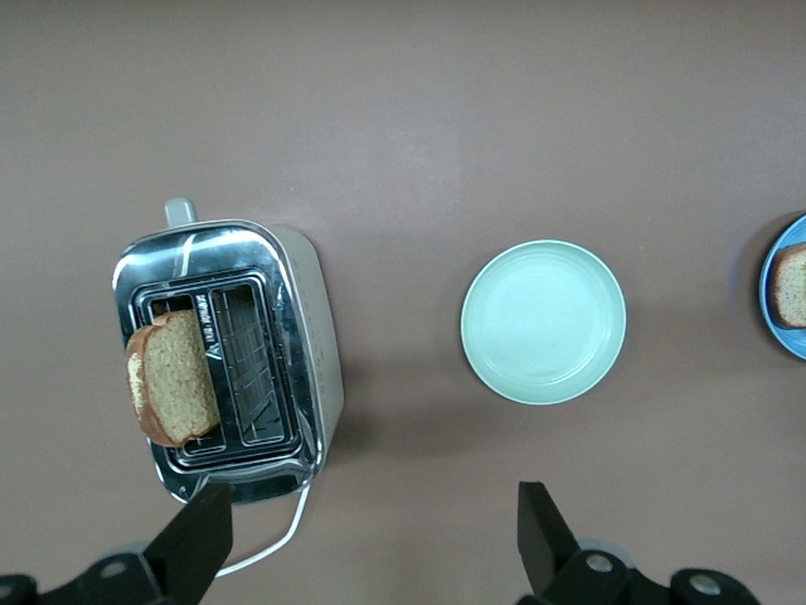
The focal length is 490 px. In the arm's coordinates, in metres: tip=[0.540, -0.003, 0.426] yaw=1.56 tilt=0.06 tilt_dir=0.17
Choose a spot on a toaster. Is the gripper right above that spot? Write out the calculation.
Toaster: pixel (249, 282)
Spot straight below the gripper: (394, 305)
Gap right in the picture ≈ -0.117 m
Gap up in the picture ≈ 0.049 m
Picture right, in the arm's axes = (cos(yaw), sin(yaw)) = (cos(1.56), sin(1.56)) = (0.011, 1.000)
Picture up, in the arm's axes = (-sin(yaw), cos(yaw)) = (-1.000, 0.011)
Move = gap right × picture right + gap up × picture up = -0.117 × (0.011, 1.000) + 0.049 × (-1.000, 0.011) = (-0.050, -0.116) m
New position = tip + move = (0.540, -0.003) + (-0.050, -0.116) = (0.490, -0.119) m
Distance to move = √((-0.050)² + (-0.116)²) = 0.126 m
Lined up (within 0.02 m)? 0.126 ≥ 0.02, so no
